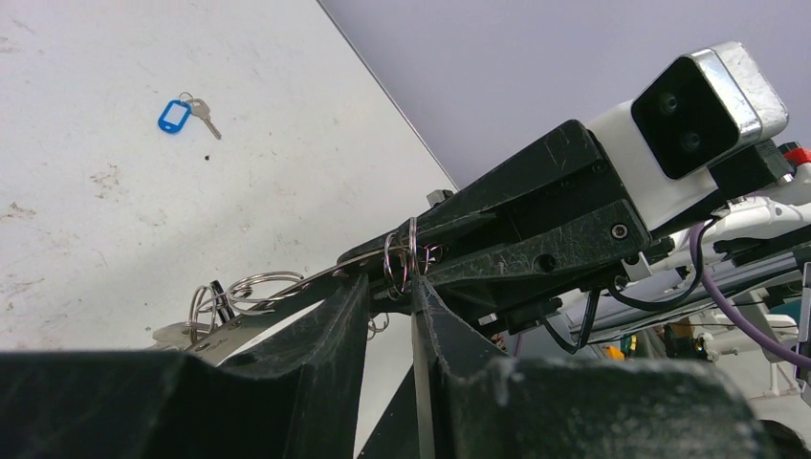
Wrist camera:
The blue tag near 173,119 is located 396 mm from the end effector's fingertips.
Lining my fingers up with the small silver key near 201,110 takes a sideways move of 227 mm left.
The camera sees the small silver key near 201,110 at a depth of 465 mm.
